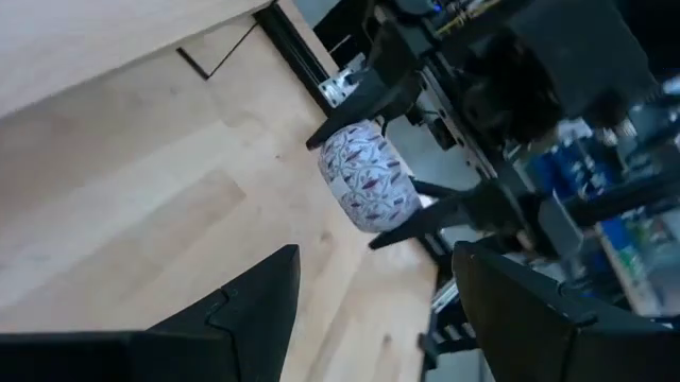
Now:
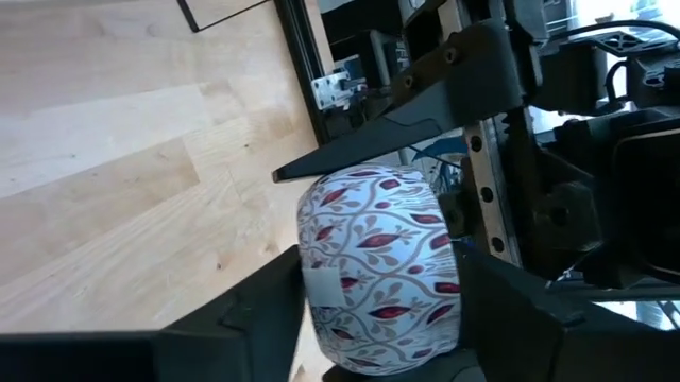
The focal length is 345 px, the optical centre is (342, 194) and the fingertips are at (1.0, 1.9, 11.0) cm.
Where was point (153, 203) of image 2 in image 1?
[216, 219]
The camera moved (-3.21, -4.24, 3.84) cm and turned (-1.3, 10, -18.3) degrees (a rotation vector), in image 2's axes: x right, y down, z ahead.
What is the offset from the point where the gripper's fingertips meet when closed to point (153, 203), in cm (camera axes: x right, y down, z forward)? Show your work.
Same point in image 1: (216, 219)
Lens distortion: small
Without the rotation = (216, 219) rotated by (1.3, -10, 18.3) degrees = (143, 159)
Disparity in y = 159 - 203 = -44 px
Pixels from centre = 159 - 194 = -35 px
Depth = (focal length * move down - pixels from centre * move ahead) / disparity = (345 * (-4.24) - (-35) * 3.84) / (-44) = (-1462.8 - (-134.4)) / (-44) = -1328.4 / (-44) = 30.2 cm
Right of the camera: about -16.7 cm
Down from the camera: about 0.8 cm
Offset = (right, down, depth) - fingertips = (-16.7, 0.8, 30.2) - (1.0, 1.9, 11.0) = (-17.7, -1.1, 19.2) cm
Would closing now pinch that exact spot? no
